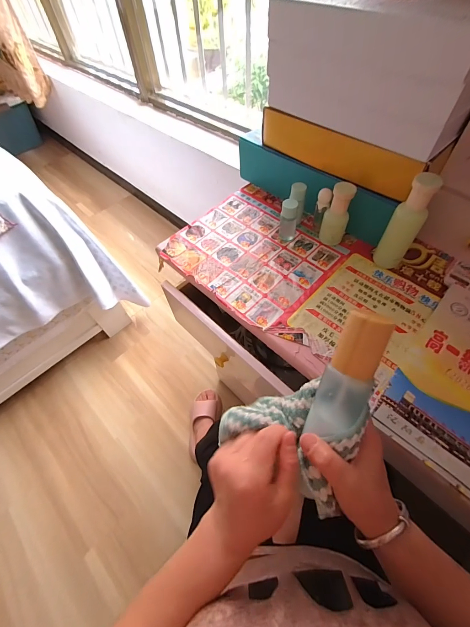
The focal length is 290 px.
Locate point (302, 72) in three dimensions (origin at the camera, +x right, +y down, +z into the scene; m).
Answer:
(0.107, -0.381, 0.455)

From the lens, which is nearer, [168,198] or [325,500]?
[325,500]

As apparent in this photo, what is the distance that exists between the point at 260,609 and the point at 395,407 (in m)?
0.256

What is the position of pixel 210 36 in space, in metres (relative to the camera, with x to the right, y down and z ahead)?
(-0.092, -1.025, 1.065)

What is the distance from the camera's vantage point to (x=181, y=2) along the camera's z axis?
1078 mm

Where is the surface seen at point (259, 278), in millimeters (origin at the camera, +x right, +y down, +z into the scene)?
(43, -61, 502)

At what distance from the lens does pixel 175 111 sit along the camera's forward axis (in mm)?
1284

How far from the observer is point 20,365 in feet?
3.466

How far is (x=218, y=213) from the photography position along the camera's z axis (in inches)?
23.84

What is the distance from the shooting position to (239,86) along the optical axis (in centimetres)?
112.7

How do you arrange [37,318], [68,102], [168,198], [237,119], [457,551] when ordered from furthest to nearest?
1. [68,102]
2. [168,198]
3. [237,119]
4. [37,318]
5. [457,551]

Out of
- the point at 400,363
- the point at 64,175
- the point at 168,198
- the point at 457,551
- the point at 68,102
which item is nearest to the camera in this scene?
the point at 400,363

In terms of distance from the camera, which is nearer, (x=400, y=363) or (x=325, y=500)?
(x=325, y=500)

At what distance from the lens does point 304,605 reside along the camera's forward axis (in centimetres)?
23.7

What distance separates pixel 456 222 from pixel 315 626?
607 millimetres

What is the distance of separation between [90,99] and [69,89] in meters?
0.265

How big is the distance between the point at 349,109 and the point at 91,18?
1.811 metres

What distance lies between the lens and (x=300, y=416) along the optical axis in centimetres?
27.8

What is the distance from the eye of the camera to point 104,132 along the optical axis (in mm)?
1675

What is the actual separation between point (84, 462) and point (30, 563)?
0.286m

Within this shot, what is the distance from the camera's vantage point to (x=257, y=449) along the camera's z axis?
242 millimetres

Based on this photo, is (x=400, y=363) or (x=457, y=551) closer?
(x=400, y=363)

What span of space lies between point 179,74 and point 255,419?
1.579 metres
